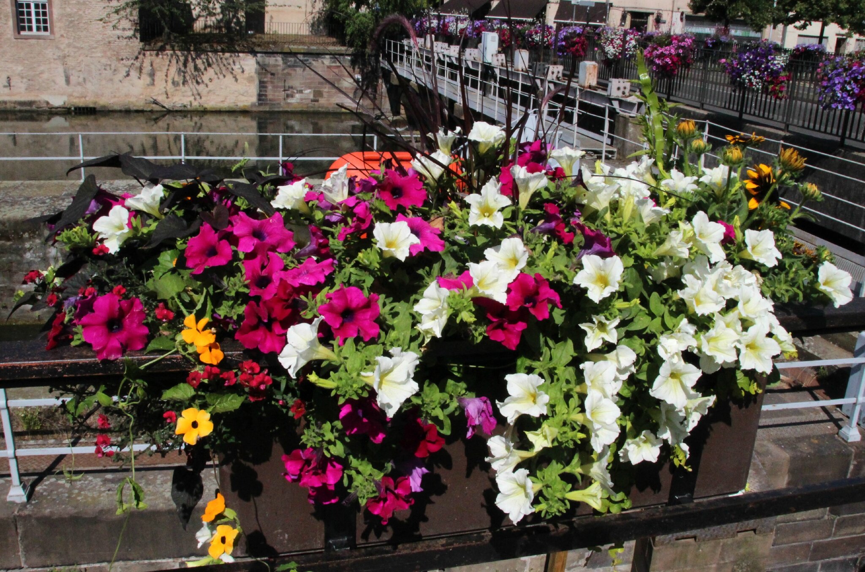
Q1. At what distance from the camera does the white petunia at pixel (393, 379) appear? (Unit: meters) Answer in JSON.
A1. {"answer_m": 1.201}

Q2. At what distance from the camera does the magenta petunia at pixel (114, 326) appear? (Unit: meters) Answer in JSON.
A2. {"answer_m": 1.256}

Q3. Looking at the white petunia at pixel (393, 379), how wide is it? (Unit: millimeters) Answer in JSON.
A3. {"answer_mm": 66}

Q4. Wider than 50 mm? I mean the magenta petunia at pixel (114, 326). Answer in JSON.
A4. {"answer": true}

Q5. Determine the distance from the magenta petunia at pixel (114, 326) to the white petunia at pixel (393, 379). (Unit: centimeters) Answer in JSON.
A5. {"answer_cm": 34.0}

